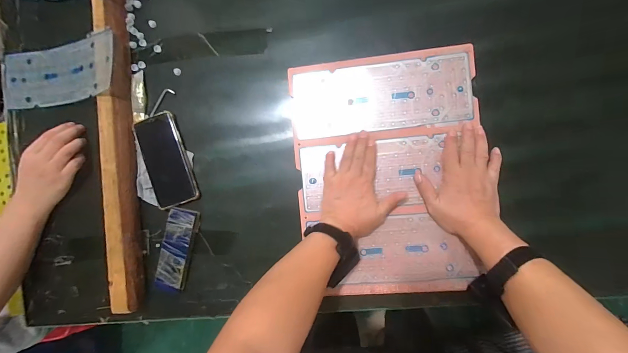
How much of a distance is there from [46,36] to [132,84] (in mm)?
197

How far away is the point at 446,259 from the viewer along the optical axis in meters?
0.46

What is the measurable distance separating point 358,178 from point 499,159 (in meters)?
0.22

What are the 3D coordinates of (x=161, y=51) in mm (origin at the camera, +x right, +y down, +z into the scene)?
(-270, -221, 518)

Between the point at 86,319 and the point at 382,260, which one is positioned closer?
the point at 382,260

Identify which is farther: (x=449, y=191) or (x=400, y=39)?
(x=400, y=39)

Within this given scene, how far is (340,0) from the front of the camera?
509mm

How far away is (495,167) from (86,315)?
774 millimetres

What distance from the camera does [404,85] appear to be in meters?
0.47

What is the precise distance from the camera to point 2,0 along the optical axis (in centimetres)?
53.7

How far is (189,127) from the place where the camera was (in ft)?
1.69

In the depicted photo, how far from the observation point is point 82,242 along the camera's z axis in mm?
567

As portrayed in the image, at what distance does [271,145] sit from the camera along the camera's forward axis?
49.6 centimetres

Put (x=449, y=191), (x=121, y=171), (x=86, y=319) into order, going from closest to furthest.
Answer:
(x=449, y=191) → (x=121, y=171) → (x=86, y=319)

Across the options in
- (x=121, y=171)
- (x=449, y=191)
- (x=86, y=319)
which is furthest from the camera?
(x=86, y=319)

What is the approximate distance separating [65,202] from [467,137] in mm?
712

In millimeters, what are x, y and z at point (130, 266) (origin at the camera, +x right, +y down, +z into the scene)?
(-316, 155, 502)

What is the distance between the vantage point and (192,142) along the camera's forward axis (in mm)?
515

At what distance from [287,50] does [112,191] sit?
0.38 m

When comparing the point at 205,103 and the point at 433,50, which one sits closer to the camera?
the point at 433,50

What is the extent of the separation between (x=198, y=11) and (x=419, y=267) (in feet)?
1.86

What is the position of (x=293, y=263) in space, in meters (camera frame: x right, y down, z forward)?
(-0.025, 0.109, 0.365)

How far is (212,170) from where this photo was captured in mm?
507
